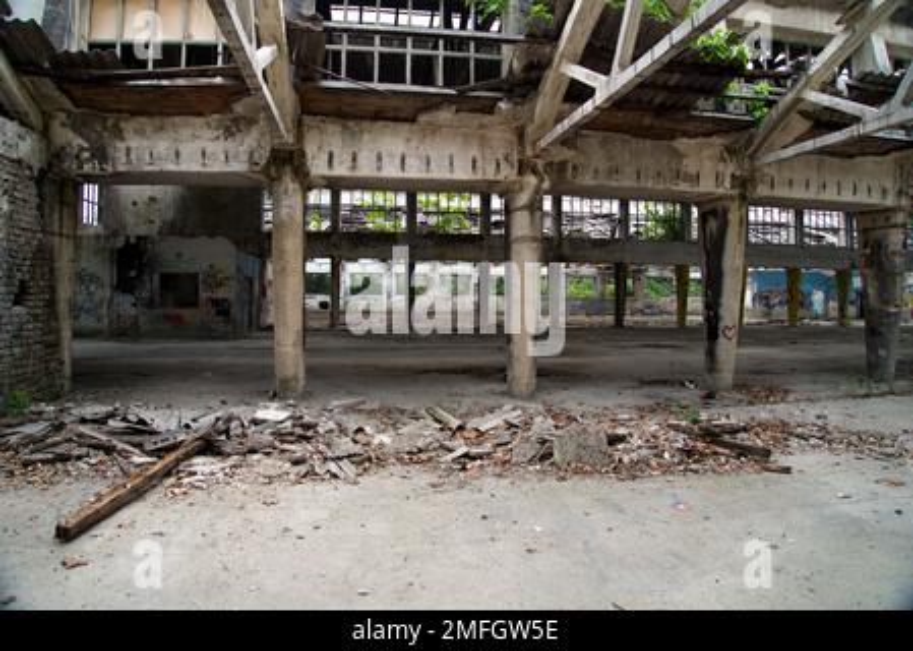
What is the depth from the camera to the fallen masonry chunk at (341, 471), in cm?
555.5
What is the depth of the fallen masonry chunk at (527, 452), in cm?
595.7
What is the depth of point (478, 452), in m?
6.043
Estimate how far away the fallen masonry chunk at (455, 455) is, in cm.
598.4
